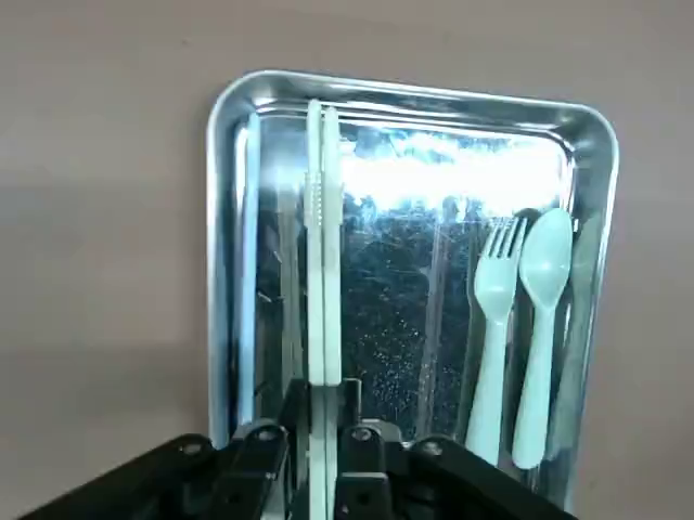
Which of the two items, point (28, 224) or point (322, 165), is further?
point (28, 224)

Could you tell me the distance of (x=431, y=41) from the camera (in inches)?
8.07

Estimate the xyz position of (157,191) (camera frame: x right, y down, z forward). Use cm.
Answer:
(-8.6, -3.4, 18.9)

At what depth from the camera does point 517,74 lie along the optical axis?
21.7 centimetres

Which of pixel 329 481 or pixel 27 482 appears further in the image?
pixel 27 482

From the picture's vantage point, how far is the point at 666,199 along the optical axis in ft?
0.82

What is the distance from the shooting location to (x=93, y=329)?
191mm

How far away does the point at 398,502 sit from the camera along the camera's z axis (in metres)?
0.08

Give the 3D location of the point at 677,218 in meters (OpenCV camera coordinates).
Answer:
(0.199, -0.029, 0.252)

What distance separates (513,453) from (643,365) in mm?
104

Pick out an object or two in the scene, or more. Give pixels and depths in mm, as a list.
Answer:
- white fork (493,326): 228 mm
- white spoon (541,326): 230 mm
- pale chopsticks (322,272): 141 mm

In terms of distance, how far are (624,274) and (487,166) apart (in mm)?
114

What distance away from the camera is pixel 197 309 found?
20.0 cm

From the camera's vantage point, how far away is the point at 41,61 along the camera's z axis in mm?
172

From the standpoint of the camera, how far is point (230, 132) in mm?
185

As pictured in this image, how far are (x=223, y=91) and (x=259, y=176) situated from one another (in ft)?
0.13

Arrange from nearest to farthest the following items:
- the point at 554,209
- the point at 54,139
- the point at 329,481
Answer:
1. the point at 329,481
2. the point at 54,139
3. the point at 554,209

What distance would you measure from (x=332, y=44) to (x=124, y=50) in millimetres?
90
